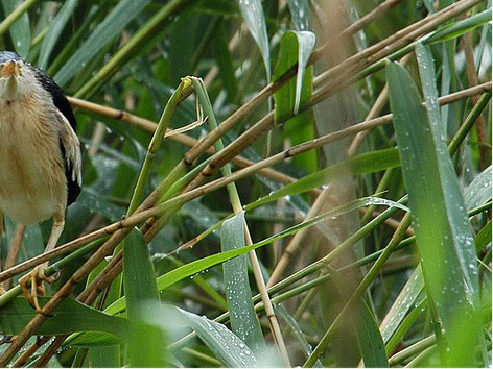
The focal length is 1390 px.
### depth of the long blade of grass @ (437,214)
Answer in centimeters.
100.0 cm

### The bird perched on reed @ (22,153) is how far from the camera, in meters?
1.380 m

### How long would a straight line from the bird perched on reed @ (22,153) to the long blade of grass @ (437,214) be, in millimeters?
510 mm

